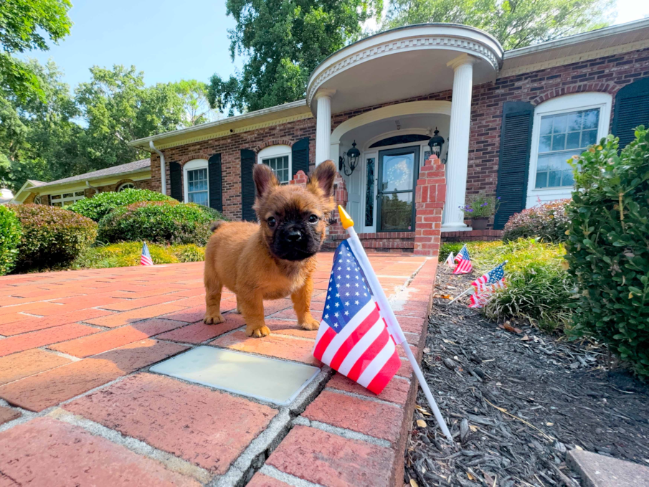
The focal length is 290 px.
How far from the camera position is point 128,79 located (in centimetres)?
2906

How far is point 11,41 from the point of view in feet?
36.9

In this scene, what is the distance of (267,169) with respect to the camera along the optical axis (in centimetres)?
194

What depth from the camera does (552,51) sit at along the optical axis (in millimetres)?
7620

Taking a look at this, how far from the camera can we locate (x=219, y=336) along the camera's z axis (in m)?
1.75

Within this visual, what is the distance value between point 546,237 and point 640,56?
17.7 feet

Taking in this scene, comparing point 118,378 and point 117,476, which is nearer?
point 117,476

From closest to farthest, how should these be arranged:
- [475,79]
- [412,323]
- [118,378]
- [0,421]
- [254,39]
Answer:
[0,421], [118,378], [412,323], [475,79], [254,39]

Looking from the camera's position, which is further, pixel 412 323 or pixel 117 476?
pixel 412 323

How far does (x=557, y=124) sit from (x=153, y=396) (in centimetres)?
1059

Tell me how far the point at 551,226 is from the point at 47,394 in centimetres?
805

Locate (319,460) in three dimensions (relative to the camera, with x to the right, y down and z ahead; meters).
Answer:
(-0.02, 0.59, 0.79)

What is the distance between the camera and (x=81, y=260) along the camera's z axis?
639cm

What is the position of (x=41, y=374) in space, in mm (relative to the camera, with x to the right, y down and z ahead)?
(-1239, 569, 1222)

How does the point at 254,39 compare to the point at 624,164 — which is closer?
the point at 624,164

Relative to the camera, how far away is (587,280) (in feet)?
6.12

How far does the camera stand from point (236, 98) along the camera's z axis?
19.0 metres

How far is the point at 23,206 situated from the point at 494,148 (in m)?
11.7

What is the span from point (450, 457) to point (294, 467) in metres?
0.75

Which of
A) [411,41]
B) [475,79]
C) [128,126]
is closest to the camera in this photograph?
[411,41]

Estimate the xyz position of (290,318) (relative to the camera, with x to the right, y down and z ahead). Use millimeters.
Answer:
(-270, 573, 2203)

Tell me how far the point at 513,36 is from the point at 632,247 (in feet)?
72.6

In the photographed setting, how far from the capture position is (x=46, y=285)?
3632 mm
